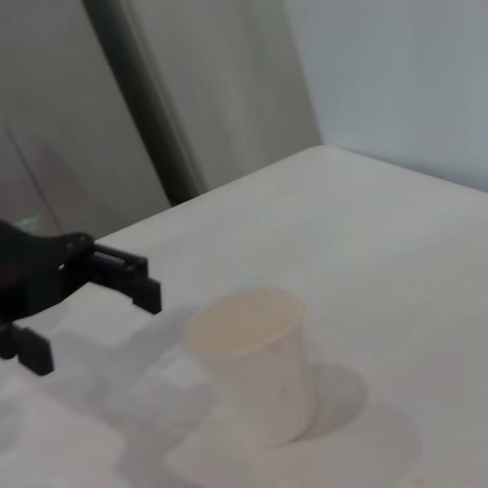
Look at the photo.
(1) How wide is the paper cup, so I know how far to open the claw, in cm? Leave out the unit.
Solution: 6.3
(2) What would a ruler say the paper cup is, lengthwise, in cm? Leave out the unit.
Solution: 9.7
